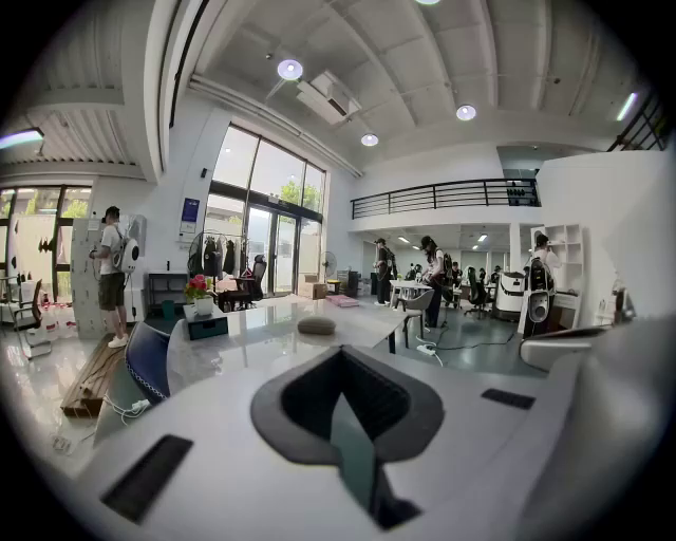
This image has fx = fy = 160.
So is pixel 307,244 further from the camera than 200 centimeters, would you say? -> Yes.
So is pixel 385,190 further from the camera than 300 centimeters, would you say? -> Yes.
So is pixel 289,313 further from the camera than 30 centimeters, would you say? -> Yes.
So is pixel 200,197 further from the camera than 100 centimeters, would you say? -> Yes.
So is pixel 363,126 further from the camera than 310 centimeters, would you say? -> Yes.
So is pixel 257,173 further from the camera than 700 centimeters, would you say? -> No.
